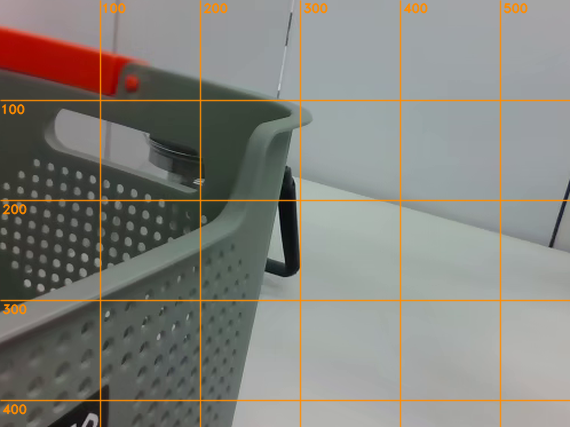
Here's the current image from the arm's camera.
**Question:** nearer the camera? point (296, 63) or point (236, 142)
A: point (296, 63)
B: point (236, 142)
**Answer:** B

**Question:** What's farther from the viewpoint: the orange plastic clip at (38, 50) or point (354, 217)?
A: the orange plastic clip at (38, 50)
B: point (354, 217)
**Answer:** B

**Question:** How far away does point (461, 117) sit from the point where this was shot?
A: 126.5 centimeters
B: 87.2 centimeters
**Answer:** B

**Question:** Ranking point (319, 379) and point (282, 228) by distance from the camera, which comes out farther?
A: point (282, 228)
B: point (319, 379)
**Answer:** A

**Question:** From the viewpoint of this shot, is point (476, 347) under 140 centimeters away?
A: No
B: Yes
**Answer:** B

